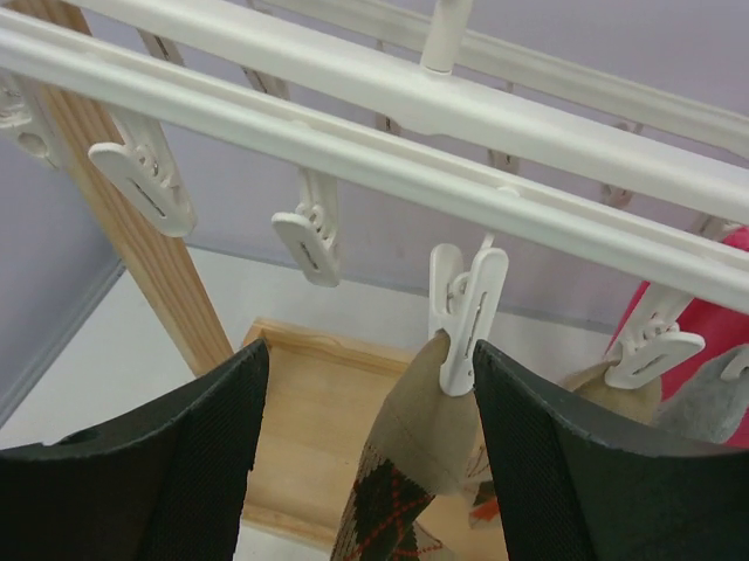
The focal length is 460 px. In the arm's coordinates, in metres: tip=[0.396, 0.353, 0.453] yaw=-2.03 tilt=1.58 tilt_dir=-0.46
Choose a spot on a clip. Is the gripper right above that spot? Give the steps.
Clip: pixel (468, 304)
Where the gripper would land: below the image
Offset right in the image ≈ 0.035 m
Offset up in the image ≈ 0.013 m
Image right, in the arm's axes = (cos(yaw), sin(yaw)) = (cos(-2.03), sin(-2.03)) = (-0.443, -0.896)
Image up, in the arm's axes = (-sin(yaw), cos(yaw)) = (0.896, -0.443)
Move = offset right × image right + offset up × image up = 0.035 × (-0.443, -0.896) + 0.013 × (0.896, -0.443) = (-0.004, -0.037) m
Goal = tip + move = (0.396, 0.353) + (-0.004, -0.037) = (0.392, 0.316) m
Distance to move = √((-0.004)² + (-0.037)²) = 0.037 m
Lined up (within 0.02 m)? 0.037 ≥ 0.02, so no
